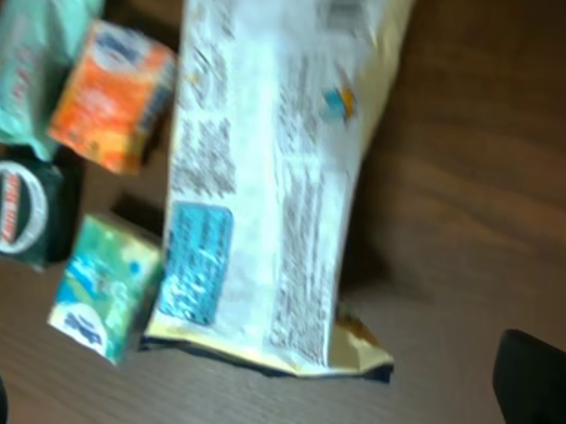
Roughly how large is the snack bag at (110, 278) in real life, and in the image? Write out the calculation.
Physical size ≈ 7.4 cm
Edges: (86, 345), (131, 225)
Size in pixels = √((131 − 86)² + (345 − 225)²) = 128 px
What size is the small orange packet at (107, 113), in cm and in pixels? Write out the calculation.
Physical size ≈ 7.5 cm
Edges: (88, 159), (142, 34)
Size in pixels = √((142 − 88)² + (159 − 34)²) = 136 px
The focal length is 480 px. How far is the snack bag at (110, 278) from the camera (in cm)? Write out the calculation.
Depth = focal length × physical size ÷ size in pixels = 480 × 7.4 ÷ 128 = 27.8 cm
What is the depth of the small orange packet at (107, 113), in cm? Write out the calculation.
Depth = focal length × physical size ÷ size in pixels = 480 × 7.5 ÷ 136 = 26.5 cm
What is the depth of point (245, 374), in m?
0.28
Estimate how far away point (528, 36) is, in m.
0.23
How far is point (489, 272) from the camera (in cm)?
23.8
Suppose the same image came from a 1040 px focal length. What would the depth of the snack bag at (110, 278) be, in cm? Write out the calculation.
Depth = focal length × physical size ÷ size in pixels = 1040 × 7.4 ÷ 128 = 60.1 cm
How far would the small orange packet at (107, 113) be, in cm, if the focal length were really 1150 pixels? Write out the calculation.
Depth = focal length × physical size ÷ size in pixels = 1150 × 7.5 ÷ 136 = 63.4 cm
